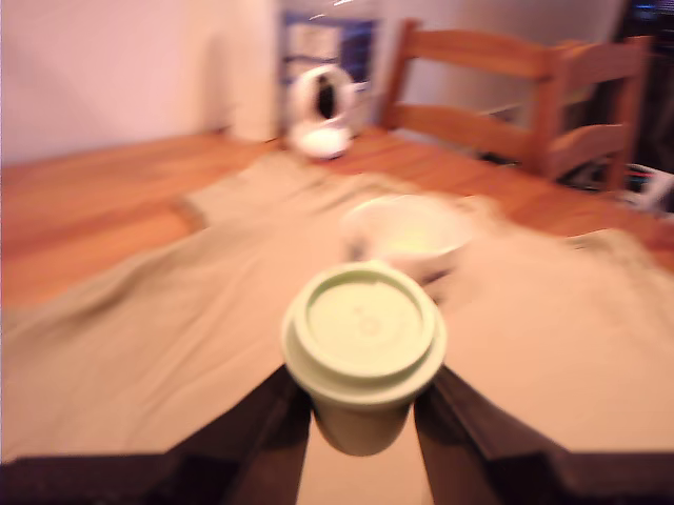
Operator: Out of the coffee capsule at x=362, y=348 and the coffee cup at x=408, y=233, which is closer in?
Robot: Should be the coffee capsule.
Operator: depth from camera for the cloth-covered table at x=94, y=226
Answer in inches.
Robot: Its depth is about 17.8 inches.
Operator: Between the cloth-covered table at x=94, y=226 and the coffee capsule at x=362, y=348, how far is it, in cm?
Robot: The distance is about 43.5 centimetres.
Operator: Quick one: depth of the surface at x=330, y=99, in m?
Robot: Somewhere near 0.641 metres.
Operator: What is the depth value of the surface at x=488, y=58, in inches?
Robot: 31.3 inches, roughly.
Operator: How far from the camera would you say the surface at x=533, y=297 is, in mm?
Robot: It's 405 millimetres away.
